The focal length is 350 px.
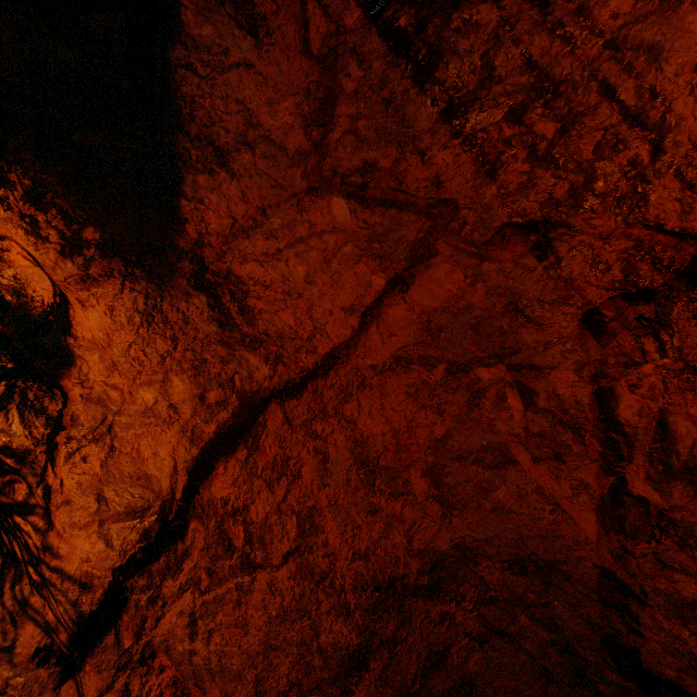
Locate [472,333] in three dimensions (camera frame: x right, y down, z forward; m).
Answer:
(0.55, -0.07, 1.55)

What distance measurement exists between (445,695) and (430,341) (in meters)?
1.53

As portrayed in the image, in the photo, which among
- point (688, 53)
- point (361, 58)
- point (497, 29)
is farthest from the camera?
point (361, 58)

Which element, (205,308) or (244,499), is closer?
(244,499)

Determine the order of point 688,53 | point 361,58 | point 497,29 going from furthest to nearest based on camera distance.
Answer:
1. point 361,58
2. point 497,29
3. point 688,53

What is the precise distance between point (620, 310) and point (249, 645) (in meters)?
2.18

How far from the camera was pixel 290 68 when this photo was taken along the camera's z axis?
200cm

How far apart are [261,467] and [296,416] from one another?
0.95ft

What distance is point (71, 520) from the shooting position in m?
1.80

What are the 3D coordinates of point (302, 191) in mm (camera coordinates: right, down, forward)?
(-255, -868, 1923)

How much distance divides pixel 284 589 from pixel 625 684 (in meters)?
1.34

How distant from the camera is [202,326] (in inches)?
74.9

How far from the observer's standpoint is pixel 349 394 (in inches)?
68.8

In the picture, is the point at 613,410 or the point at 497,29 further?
the point at 497,29

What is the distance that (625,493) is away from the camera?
4.33ft

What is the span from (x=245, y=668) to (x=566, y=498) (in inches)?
64.0

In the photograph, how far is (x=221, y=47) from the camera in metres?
2.03

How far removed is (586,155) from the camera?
4.72 ft

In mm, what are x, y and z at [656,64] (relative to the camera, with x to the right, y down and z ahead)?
(1203, -1109, 1362)

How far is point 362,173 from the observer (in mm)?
1769

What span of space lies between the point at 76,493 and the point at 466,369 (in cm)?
209

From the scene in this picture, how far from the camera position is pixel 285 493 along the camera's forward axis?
165 centimetres
